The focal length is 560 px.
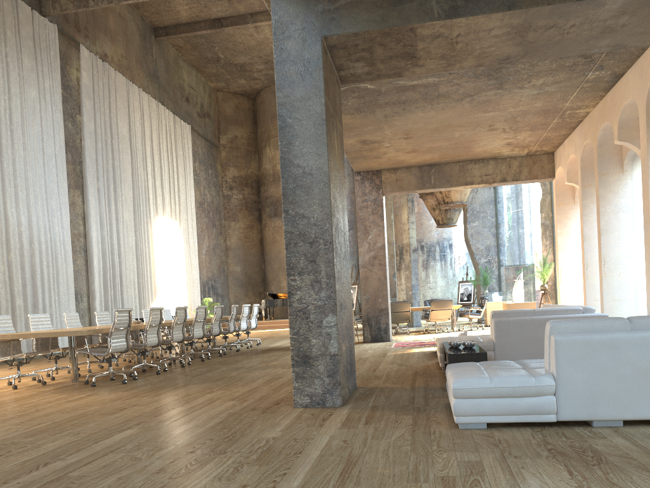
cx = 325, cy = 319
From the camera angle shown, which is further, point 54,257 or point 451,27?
point 54,257

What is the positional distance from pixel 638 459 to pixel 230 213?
85.1 feet

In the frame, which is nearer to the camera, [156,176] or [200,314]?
[200,314]

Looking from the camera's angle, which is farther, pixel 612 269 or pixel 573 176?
pixel 573 176

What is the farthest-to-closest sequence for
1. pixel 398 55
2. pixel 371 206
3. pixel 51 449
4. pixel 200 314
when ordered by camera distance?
pixel 371 206, pixel 200 314, pixel 398 55, pixel 51 449

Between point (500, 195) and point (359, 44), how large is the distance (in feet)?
74.1

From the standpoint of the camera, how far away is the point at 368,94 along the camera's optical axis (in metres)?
7.92

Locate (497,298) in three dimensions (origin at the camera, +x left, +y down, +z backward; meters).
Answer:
(-7.98, -0.95, -25.83)

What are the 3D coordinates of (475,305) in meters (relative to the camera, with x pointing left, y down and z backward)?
(-7.16, -0.67, -26.48)

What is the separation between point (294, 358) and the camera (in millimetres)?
5039

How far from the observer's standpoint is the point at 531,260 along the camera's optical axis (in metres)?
27.5

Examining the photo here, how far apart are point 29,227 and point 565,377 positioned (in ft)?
43.4

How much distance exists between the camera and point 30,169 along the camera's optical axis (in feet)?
44.4

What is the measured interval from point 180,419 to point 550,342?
3.03 meters

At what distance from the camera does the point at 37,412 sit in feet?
18.4

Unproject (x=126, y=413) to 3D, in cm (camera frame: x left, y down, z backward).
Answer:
(186, 88, -522)

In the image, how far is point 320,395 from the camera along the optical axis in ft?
16.4

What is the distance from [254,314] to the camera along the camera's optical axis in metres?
13.9

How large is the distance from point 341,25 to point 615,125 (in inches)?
207

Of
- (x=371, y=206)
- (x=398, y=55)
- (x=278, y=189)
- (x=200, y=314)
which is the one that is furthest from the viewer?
(x=278, y=189)

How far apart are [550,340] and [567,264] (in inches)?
351

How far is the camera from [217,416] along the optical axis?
4843 millimetres

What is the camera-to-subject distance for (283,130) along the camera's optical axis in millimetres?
4980
